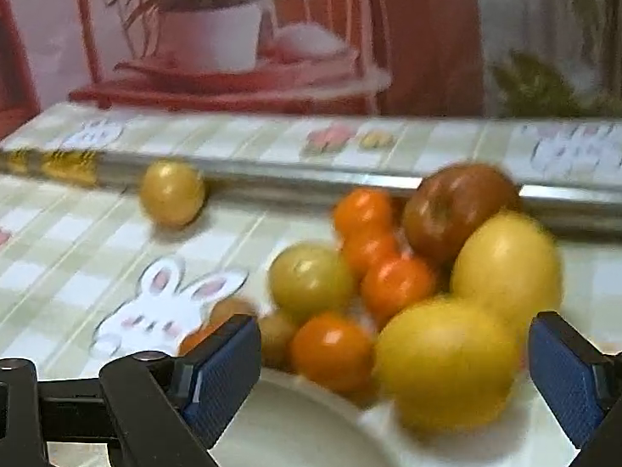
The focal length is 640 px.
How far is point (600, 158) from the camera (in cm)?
46.4
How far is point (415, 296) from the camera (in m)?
0.317
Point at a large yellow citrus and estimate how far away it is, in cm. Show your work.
Position in the image: (450, 362)
Edges: (392, 398), (507, 329)
Size in pixels = sqrt((507 - 392)^2 + (398 - 329)^2) = 134 px
Actual size: about 5.6 cm
Depth = focal length * actual size / size in pixels = 640 * 5.6 / 134 = 26.7 cm
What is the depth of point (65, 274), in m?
0.394
